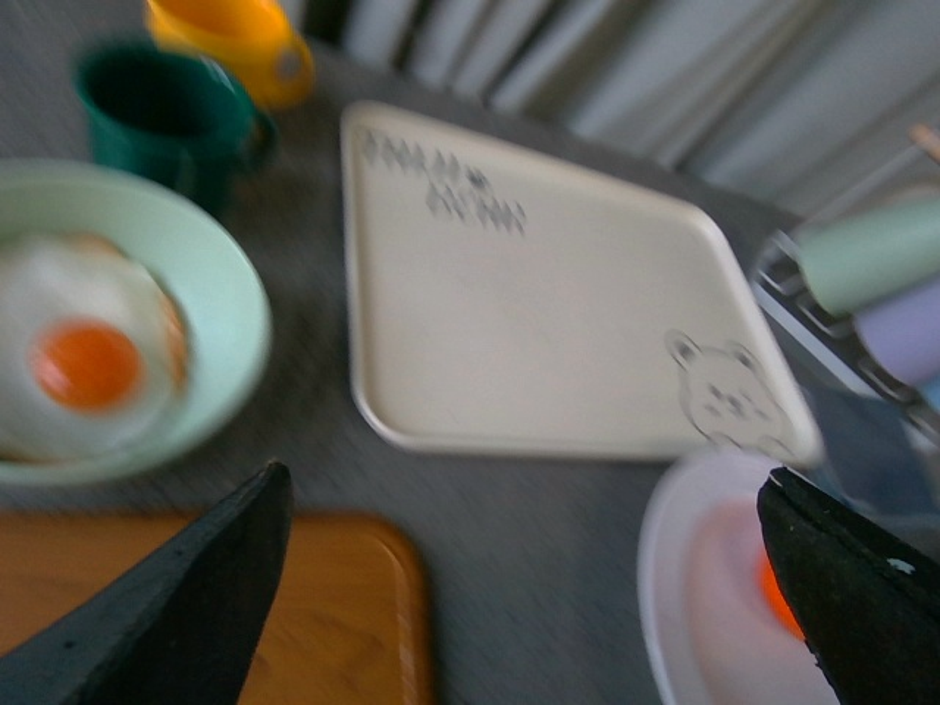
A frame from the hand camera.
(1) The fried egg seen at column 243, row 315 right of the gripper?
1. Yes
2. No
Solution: 2
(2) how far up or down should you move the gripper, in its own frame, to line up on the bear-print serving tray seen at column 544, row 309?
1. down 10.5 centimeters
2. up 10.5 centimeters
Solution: 1
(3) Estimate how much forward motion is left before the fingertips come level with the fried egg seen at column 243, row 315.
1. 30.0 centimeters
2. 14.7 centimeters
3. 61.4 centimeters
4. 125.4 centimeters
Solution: 2
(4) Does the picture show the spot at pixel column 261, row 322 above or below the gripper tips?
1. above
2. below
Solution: 1
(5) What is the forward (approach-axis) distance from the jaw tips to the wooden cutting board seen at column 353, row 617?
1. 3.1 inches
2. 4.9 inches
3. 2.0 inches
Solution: 1
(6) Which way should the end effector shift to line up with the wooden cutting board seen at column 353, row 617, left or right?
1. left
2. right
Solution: 1
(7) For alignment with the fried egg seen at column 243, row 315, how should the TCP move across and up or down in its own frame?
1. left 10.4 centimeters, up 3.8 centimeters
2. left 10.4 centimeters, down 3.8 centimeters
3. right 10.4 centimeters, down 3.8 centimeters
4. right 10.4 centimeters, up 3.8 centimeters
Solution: 2
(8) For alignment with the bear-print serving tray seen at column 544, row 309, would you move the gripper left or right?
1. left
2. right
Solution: 2
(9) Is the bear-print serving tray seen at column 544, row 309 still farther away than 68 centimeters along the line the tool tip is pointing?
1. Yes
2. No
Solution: 2
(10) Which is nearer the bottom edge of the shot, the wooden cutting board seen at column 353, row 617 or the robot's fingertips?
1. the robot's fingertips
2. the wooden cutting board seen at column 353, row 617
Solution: 2
